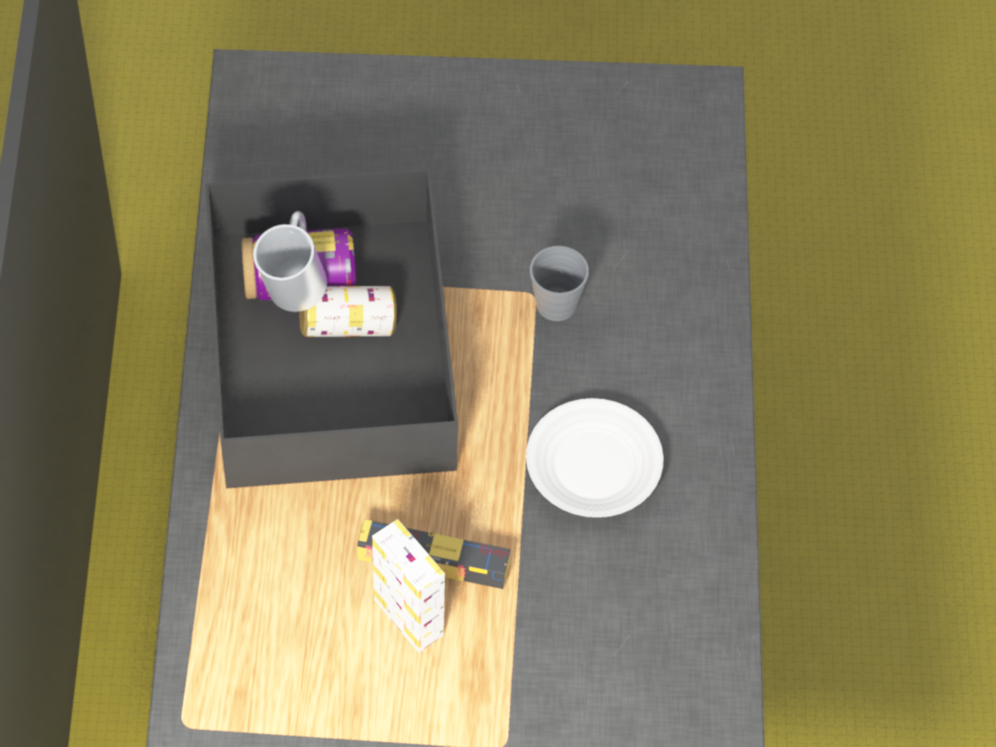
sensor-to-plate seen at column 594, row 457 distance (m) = 3.62
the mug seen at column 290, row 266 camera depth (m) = 3.66
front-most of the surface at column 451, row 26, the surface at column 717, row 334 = surface at column 717, row 334
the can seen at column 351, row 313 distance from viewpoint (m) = 3.65
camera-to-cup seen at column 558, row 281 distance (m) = 3.75
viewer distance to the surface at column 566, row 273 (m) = 3.73
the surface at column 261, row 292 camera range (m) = 3.69
